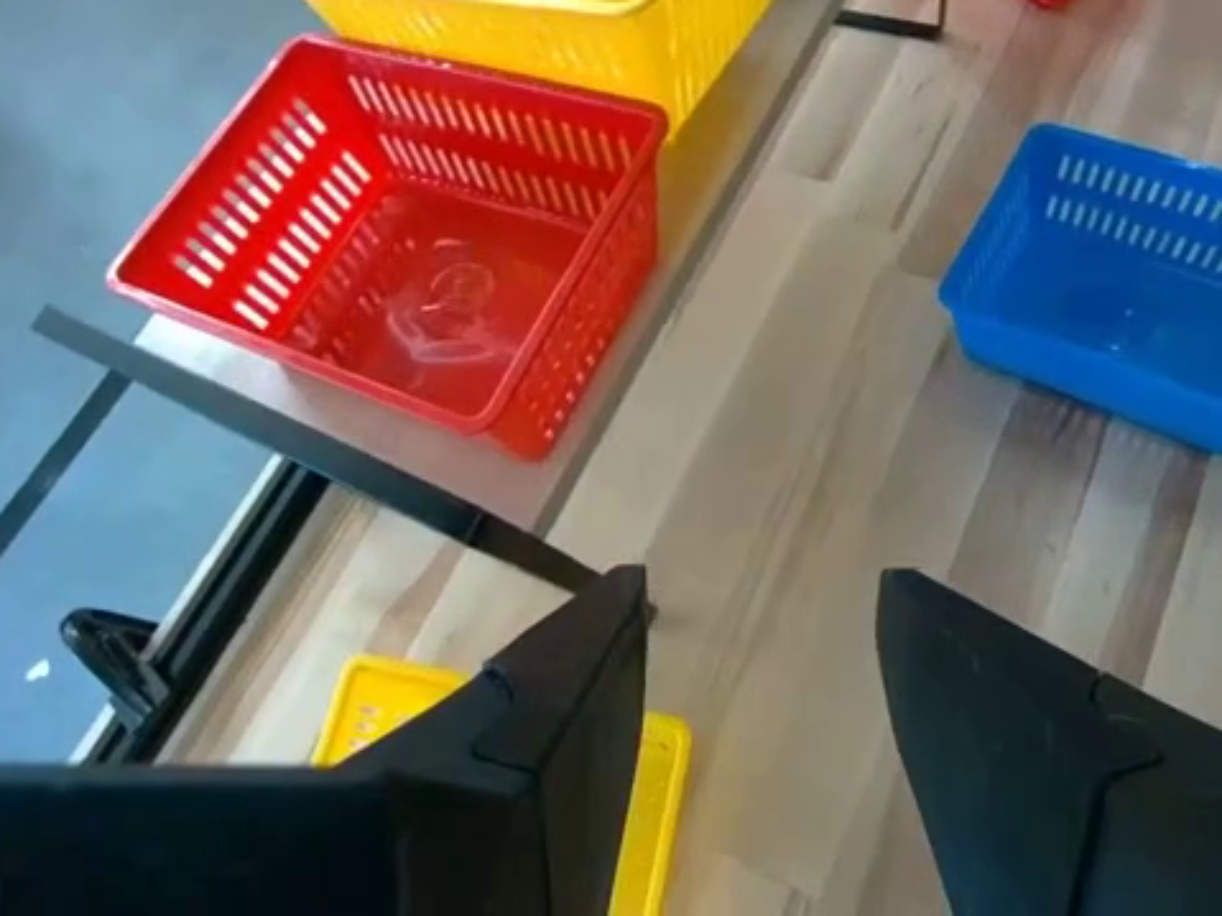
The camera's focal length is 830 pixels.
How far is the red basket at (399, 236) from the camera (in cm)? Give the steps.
Real size: about 15.4 cm
Edges: (216, 135), (633, 300)
Size in pixels = sqrt((633 - 216)^2 + (300 - 135)^2) = 448 px
Depth = focal length * real size / size in pixels = 830 * 15.4 / 448 = 28.5 cm
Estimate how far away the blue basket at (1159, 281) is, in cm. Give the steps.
Real size: about 11.8 cm
Edges: (1115, 412), (1197, 165)
Size in pixels = sqrt((1197 - 1115)^2 + (412 - 165)^2) = 260 px
Depth = focal length * real size / size in pixels = 830 * 11.8 / 260 = 37.7 cm
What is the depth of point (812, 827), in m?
0.346
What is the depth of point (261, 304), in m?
0.301
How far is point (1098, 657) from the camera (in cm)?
35.1
